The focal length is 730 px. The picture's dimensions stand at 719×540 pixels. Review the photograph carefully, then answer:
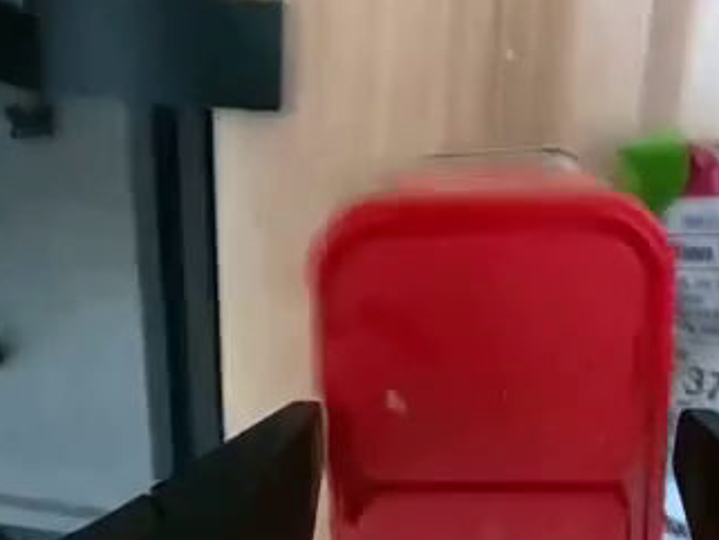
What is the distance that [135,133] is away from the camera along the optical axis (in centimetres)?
18.1

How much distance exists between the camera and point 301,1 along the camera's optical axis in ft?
0.547

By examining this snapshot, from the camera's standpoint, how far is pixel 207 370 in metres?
0.193

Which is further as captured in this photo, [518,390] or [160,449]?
[160,449]

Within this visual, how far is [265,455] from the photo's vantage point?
83 mm

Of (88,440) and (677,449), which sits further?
(88,440)

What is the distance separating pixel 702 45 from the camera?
0.494 feet

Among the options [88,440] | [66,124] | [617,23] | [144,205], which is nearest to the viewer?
[617,23]

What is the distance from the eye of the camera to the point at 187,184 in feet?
0.599

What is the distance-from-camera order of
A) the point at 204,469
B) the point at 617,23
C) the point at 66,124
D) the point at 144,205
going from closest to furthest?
the point at 204,469 < the point at 617,23 < the point at 144,205 < the point at 66,124

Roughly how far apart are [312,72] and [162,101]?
34 mm

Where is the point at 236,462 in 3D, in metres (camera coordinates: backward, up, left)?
(-0.082, -0.022, 0.014)

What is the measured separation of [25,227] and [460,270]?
115.5 cm

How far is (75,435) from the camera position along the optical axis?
3.935ft

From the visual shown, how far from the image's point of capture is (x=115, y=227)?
109.6 centimetres

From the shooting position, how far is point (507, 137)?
6.44 inches

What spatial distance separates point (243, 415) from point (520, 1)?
122 mm

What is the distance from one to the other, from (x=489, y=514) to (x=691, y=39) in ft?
0.369

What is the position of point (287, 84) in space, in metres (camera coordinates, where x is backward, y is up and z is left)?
(-0.172, 0.042, 0.016)

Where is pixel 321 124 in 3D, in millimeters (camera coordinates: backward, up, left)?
(-172, 33, 8)

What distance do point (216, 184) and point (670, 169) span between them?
105 millimetres

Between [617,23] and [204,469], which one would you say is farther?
[617,23]
